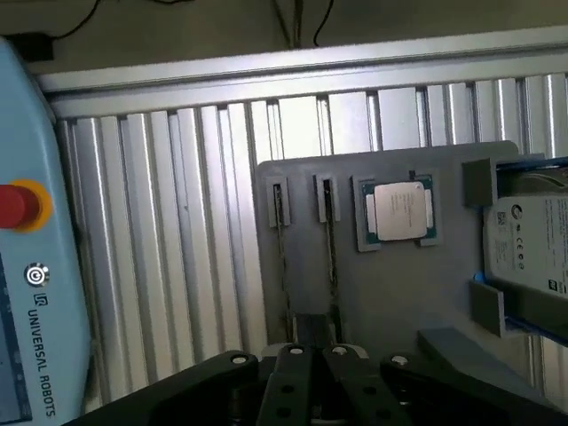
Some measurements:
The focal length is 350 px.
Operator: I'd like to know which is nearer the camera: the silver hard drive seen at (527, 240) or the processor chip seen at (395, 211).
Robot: The silver hard drive, I think.
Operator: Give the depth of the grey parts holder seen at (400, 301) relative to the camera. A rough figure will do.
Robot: Close to 28 centimetres.
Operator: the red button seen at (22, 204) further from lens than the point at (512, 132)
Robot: No
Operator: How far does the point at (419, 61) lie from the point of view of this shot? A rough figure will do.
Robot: The camera is 28 centimetres from the point at (419, 61).
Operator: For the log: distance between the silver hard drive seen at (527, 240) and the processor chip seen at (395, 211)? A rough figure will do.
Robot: I get 8 centimetres.
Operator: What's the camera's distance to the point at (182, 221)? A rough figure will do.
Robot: The camera is 28 centimetres from the point at (182, 221).
